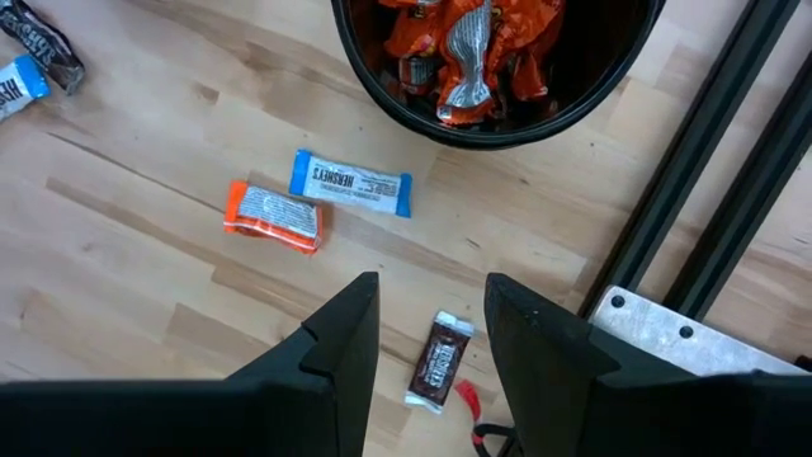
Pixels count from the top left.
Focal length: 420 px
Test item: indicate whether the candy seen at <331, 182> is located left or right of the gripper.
left
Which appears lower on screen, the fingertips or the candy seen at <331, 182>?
the fingertips
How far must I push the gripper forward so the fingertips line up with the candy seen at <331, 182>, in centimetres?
20.2 cm
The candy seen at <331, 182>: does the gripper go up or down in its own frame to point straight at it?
down
